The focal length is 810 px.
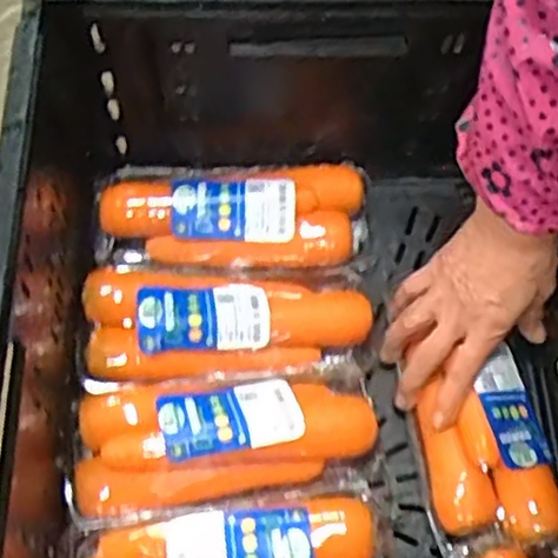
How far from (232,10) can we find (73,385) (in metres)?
0.308

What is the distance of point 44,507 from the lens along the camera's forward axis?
583mm

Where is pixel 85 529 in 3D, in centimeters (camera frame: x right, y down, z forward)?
(-13.8, 17.8, 57.5)

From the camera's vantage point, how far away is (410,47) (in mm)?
582

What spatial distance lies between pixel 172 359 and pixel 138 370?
27 millimetres

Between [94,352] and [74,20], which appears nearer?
[74,20]

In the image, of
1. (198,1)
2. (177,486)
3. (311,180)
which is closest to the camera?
(198,1)

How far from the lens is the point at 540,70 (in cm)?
43.7

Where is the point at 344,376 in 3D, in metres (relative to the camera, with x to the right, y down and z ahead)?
(0.052, 0.077, 0.637)

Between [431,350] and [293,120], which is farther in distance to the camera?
[293,120]

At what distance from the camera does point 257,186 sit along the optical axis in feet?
2.179

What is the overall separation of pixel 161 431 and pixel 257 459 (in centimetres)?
7.3

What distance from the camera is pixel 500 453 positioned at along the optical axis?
0.577 m

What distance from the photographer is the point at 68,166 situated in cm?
67.6

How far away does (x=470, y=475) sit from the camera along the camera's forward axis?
1.887 ft

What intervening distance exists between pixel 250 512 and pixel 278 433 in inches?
2.35

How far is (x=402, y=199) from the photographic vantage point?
2.433 feet

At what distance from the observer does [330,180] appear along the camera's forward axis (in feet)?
2.245

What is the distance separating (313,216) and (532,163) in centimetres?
22.3

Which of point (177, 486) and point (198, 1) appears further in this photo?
point (177, 486)

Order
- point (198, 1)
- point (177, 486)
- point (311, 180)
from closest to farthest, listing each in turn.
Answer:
point (198, 1) < point (177, 486) < point (311, 180)

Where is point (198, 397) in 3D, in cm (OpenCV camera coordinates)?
(-5.9, 8.7, 59.3)

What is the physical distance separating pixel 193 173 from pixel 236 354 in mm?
175
